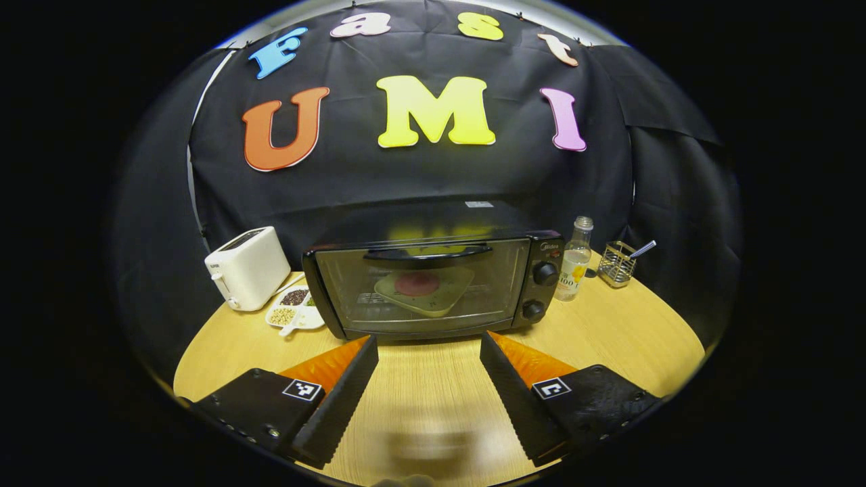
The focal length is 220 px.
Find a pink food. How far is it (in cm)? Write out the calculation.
Pixel: (416, 283)
Opposite edges: (394, 283), (439, 283)
Size in pixels = 439 - 394 = 45 px
Real size ≈ 5.5 cm
Distance = focal length · real size / size in pixels = 220 · 5.5 / 45 = 26.9 cm
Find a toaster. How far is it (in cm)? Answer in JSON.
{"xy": [247, 264], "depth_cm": 33.0}
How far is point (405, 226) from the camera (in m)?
0.30
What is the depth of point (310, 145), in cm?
47.7
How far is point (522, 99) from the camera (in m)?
0.49
